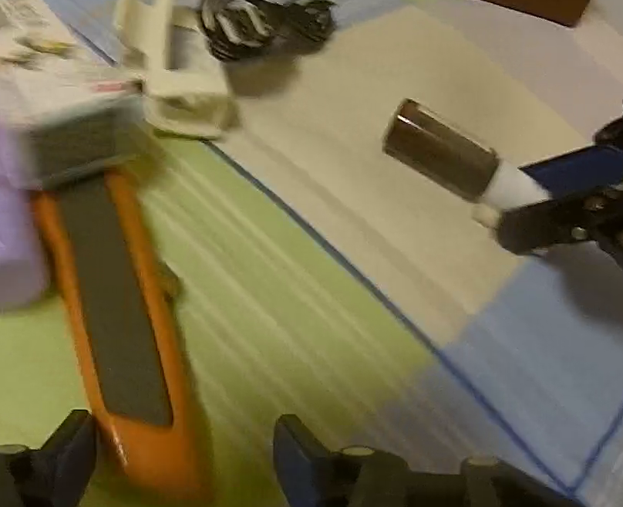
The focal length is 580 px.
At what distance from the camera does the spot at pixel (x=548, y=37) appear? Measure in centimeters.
34
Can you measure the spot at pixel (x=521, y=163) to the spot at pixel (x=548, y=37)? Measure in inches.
5
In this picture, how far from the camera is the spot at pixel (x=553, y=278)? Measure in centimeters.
23
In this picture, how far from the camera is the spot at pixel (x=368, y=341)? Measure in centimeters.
20
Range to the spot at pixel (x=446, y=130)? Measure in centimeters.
23
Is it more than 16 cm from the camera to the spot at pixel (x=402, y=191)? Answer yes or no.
yes
